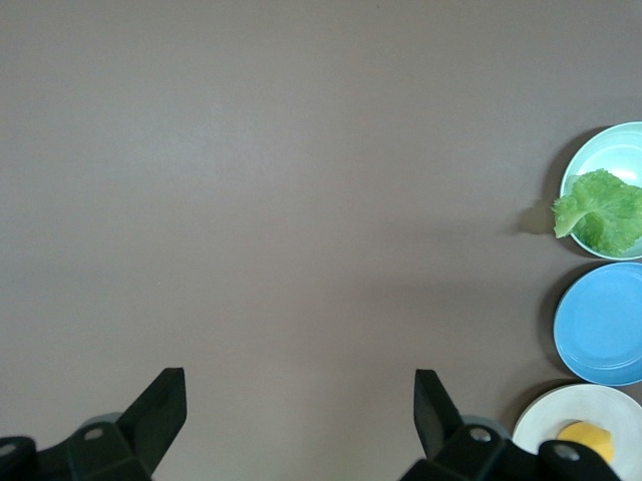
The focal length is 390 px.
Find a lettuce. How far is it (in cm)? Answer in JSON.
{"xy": [600, 210], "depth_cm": 56.0}
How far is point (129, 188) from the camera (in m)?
0.60
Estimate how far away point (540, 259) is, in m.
0.60
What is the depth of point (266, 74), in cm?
56.8
